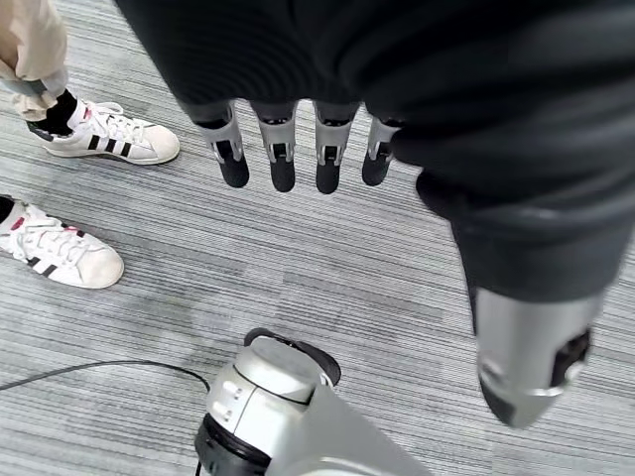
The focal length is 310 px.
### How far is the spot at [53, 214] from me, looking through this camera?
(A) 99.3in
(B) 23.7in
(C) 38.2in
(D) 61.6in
(B) 23.7in

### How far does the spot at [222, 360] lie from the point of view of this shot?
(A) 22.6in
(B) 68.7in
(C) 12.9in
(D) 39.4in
(A) 22.6in

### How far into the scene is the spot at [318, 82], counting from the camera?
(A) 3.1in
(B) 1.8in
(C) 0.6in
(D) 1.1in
(A) 3.1in

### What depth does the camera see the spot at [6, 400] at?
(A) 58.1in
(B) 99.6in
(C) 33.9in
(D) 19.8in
(D) 19.8in

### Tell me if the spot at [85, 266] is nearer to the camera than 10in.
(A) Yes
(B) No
(B) No

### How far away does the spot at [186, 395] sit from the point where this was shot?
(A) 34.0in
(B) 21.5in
(B) 21.5in

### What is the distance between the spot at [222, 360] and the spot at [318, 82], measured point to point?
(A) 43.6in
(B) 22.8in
(B) 22.8in

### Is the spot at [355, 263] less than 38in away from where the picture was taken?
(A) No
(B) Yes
(B) Yes

